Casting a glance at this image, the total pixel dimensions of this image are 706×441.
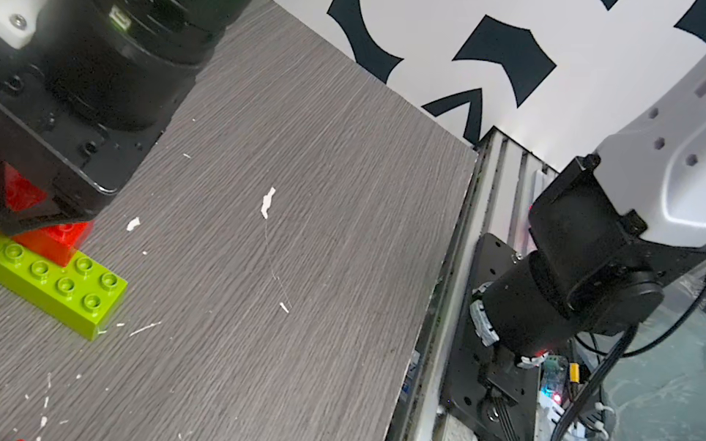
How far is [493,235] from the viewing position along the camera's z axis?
0.544 meters

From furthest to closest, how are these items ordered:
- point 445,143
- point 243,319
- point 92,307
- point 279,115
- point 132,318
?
point 445,143, point 279,115, point 243,319, point 132,318, point 92,307

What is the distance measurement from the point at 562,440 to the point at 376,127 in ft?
1.074

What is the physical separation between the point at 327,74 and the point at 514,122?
267 mm

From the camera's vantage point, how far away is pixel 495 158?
0.665 m

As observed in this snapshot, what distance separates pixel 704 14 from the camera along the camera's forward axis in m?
0.604

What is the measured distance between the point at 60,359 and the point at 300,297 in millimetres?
168

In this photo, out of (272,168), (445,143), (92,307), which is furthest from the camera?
(445,143)

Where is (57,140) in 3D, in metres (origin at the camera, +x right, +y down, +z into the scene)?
(-0.108, -0.028, 0.164)

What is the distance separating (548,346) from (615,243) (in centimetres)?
10.3

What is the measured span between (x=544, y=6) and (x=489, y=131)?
0.495ft

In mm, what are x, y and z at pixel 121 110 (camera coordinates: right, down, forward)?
(-91, -41, 182)

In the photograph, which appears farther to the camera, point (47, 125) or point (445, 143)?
point (445, 143)

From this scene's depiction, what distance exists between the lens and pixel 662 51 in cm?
63.0

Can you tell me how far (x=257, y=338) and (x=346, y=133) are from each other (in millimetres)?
265

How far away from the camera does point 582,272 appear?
34.3 cm

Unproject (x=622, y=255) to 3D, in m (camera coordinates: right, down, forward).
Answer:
(0.153, 0.021, 0.327)

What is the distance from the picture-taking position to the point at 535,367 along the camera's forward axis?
1.381 feet

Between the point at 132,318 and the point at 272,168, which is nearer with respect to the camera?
the point at 132,318

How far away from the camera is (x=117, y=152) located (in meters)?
0.184

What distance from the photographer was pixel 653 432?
1.558 ft

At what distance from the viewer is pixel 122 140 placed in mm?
189

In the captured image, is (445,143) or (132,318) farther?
(445,143)
